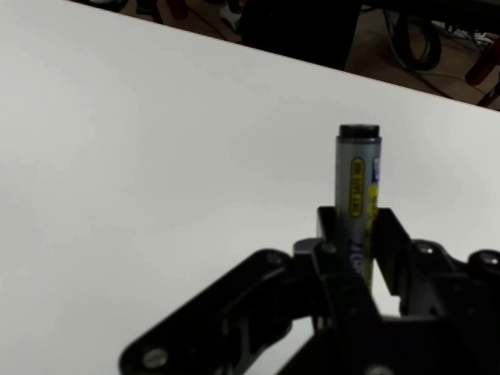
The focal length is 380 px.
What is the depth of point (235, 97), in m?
0.41
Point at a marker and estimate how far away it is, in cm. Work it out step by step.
Position in the image: (359, 139)
Opposite edges: (335, 204), (377, 206)
Apparent size = √((377 - 335)² + (206 - 204)²) = 42 px
Actual size ≈ 1.8 cm
Distance = focal length · actual size / apparent size = 380 · 1.8 / 42 = 16.3 cm
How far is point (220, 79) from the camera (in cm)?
41.7
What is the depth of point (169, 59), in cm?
42.1
